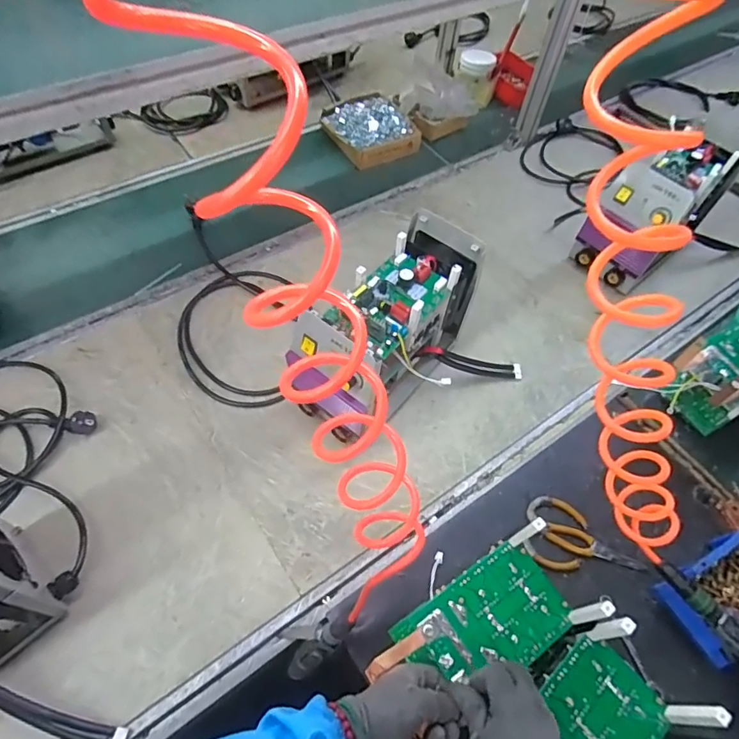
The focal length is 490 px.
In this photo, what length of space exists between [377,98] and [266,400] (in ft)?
2.89

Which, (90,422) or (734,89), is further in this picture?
(734,89)

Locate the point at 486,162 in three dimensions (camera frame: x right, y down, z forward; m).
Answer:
(0.291, -0.517, 1.225)

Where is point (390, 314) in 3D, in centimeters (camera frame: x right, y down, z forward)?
(3.0, -8.0, 71.6)

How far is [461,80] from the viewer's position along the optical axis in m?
1.28

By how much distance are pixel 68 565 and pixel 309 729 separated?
441 mm

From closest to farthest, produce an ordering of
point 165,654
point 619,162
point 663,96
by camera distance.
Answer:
point 619,162, point 165,654, point 663,96

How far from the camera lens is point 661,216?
876mm

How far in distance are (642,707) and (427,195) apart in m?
1.00

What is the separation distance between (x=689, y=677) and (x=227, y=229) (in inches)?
41.72

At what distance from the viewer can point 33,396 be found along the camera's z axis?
803 millimetres

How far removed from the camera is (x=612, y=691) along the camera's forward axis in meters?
0.53

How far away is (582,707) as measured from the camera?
0.52 meters

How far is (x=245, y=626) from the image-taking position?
66.8 cm

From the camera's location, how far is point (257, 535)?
727 mm

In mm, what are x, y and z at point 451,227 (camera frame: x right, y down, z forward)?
(129, -223, 775)

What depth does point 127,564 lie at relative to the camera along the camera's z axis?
694mm

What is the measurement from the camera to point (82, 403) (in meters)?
0.80

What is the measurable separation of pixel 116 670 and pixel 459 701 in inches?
17.18

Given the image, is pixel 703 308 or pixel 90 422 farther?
pixel 703 308

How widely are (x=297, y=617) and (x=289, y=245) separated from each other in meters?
0.71

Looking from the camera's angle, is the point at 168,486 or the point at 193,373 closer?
the point at 168,486

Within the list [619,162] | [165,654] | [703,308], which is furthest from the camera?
[703,308]
